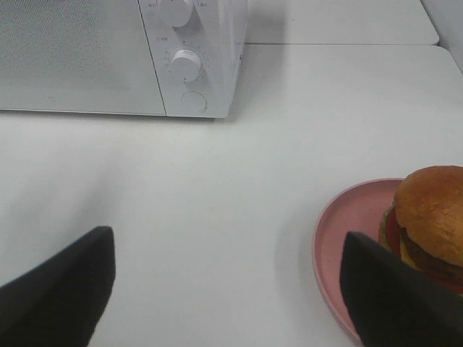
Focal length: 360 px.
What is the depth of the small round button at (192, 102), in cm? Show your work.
True size ≈ 3.5 cm
Edges: (181, 102), (206, 102)
Apparent size = 206 - 181 = 25 px
Depth = focal length * true size / apparent size = 360 * 3.5 / 25 = 50.4 cm
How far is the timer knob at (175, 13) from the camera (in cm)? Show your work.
True size ≈ 3.5 cm
Edges: (160, 13), (192, 13)
Apparent size = 192 - 160 = 32 px
Depth = focal length * true size / apparent size = 360 * 3.5 / 32 = 39.4 cm
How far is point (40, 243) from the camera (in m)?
0.430
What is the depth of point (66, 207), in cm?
46.3
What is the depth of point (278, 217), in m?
0.415
